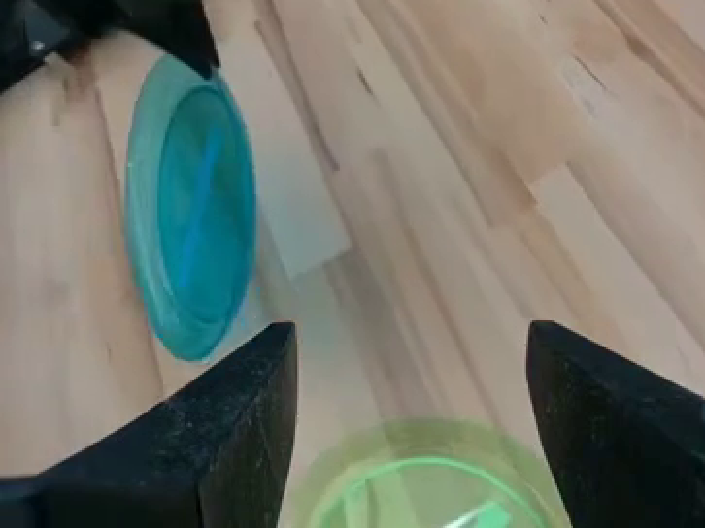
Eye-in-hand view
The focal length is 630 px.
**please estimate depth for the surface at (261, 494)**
8.1 centimetres

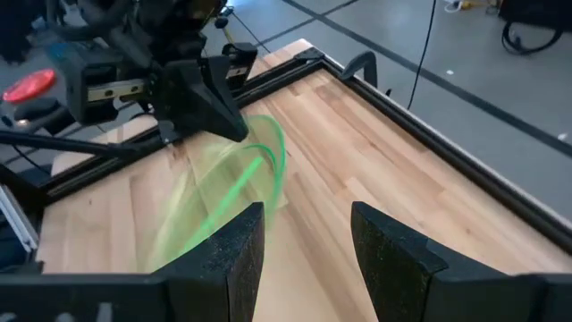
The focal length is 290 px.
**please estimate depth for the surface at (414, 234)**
7.7 centimetres

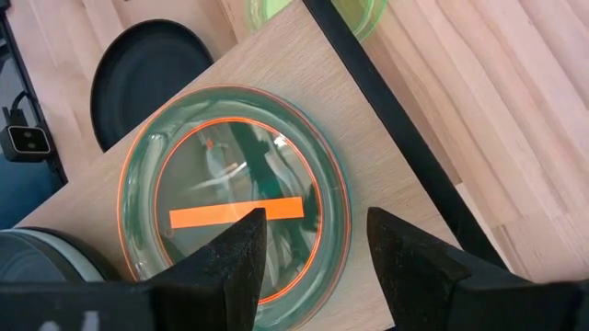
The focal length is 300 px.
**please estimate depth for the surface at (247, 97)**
18.0 centimetres

